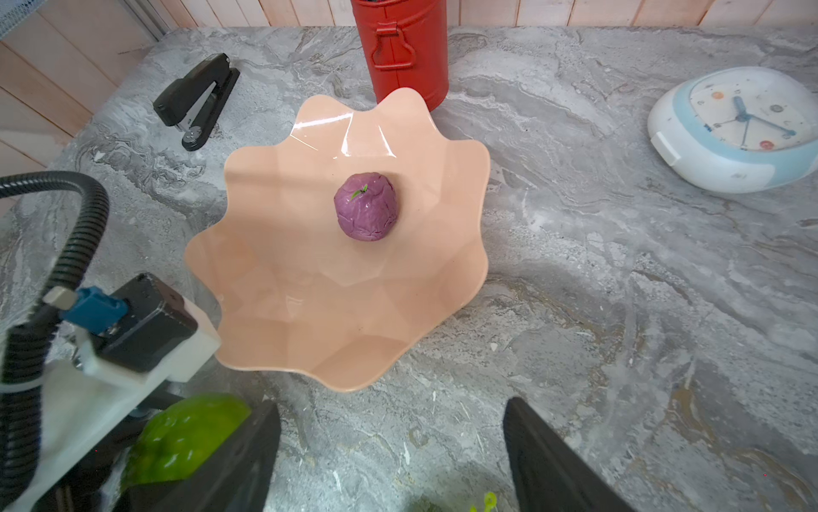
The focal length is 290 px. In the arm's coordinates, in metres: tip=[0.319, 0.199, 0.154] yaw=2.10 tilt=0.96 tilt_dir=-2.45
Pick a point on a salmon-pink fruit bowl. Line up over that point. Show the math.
Salmon-pink fruit bowl: pixel (283, 248)
Going straight down, the gripper lands at: (428, 410)
Offset right in the picture ~ -0.133 m
Offset up in the picture ~ 0.137 m
Picture right, in the arm's axes = (cos(yaw), sin(yaw)) = (cos(2.10), sin(2.10)) = (-0.505, 0.863)
Picture up, in the arm's axes = (-sin(yaw), cos(yaw)) = (-0.863, -0.505)
Move = offset right * picture right + offset up * picture up = -0.133 * (-0.505, 0.863) + 0.137 * (-0.863, -0.505) = (-0.051, -0.184) m
New position = tip + move = (0.319, 0.199) + (-0.051, -0.184) = (0.268, 0.015) m
Distance to move = sqrt((-0.051)**2 + (-0.184)**2) = 0.191 m
Lined up before moving (within 0.02 m)? 0.191 >= 0.02, so no
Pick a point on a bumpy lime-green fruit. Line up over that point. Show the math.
Bumpy lime-green fruit: pixel (185, 436)
Going straight down, the gripper lands at: (428, 410)
Offset right in the picture ~ -0.155 m
Offset up in the picture ~ -0.013 m
Picture right, in the arm's axes = (cos(yaw), sin(yaw)) = (cos(2.10), sin(2.10)) = (-0.505, 0.863)
Picture up, in the arm's axes = (-sin(yaw), cos(yaw)) = (-0.863, -0.505)
Move = offset right * picture right + offset up * picture up = -0.155 * (-0.505, 0.863) + (-0.013) * (-0.863, -0.505) = (0.089, -0.127) m
New position = tip + move = (0.319, 0.199) + (0.089, -0.127) = (0.408, 0.072) m
Distance to move = sqrt(0.089**2 + (-0.127)**2) = 0.155 m
Lined up before moving (within 0.02 m)? 0.155 >= 0.02, so no
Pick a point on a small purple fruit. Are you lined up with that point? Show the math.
Small purple fruit: pixel (367, 206)
Going straight down, the gripper lands at: (428, 410)
Offset right in the picture ~ -0.034 m
Offset up in the picture ~ 0.139 m
Picture right, in the arm's axes = (cos(yaw), sin(yaw)) = (cos(2.10), sin(2.10)) = (-0.505, 0.863)
Picture up, in the arm's axes = (-sin(yaw), cos(yaw)) = (-0.863, -0.505)
Move = offset right * picture right + offset up * picture up = -0.034 * (-0.505, 0.863) + 0.139 * (-0.863, -0.505) = (-0.103, -0.100) m
New position = tip + move = (0.319, 0.199) + (-0.103, -0.100) = (0.216, 0.099) m
Distance to move = sqrt((-0.103)**2 + (-0.100)**2) = 0.144 m
Lined up (within 0.02 m)? 0.144 >= 0.02, so no
